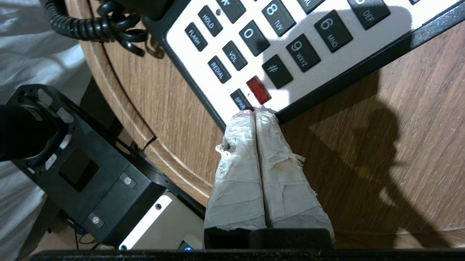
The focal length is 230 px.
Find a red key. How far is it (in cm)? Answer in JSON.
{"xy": [259, 90], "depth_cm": 12.5}
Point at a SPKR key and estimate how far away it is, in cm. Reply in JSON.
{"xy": [240, 101], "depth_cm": 13.4}
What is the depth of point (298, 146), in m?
0.17
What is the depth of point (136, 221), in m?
0.40
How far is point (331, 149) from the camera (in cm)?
15.9
